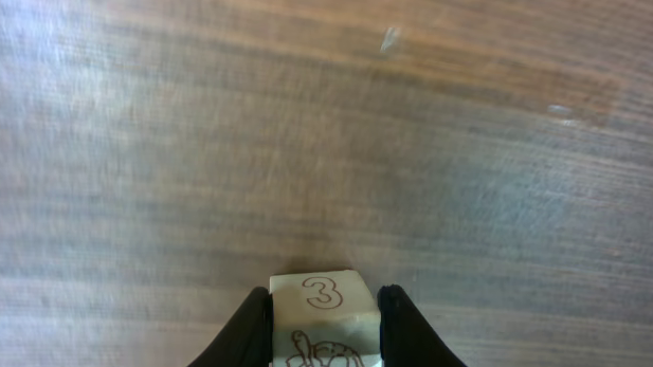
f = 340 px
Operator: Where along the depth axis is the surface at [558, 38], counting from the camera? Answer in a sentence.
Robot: The surface at [558, 38] lies at roughly 11.8 cm from the camera.
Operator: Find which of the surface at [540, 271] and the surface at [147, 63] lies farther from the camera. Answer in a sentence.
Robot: Comparing the surface at [147, 63] and the surface at [540, 271], the more distant object is the surface at [540, 271].
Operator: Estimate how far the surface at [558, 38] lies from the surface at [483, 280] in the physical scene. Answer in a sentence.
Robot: Taking depth into account, the surface at [483, 280] and the surface at [558, 38] are 9.0 cm apart.
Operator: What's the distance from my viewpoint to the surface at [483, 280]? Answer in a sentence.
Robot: Seen from the camera, the surface at [483, 280] lies at a depth of 12.9 cm.
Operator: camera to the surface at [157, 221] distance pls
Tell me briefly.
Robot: The surface at [157, 221] is at a depth of 10.8 cm.
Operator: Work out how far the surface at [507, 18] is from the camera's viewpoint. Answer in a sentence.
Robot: The range from the camera to the surface at [507, 18] is 11.4 cm.
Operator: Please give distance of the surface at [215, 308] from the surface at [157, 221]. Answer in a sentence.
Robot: The vector from the surface at [215, 308] to the surface at [157, 221] has a length of 3.5 cm.
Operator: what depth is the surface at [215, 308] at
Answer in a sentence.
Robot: The distance from the camera to the surface at [215, 308] is 11.6 cm.
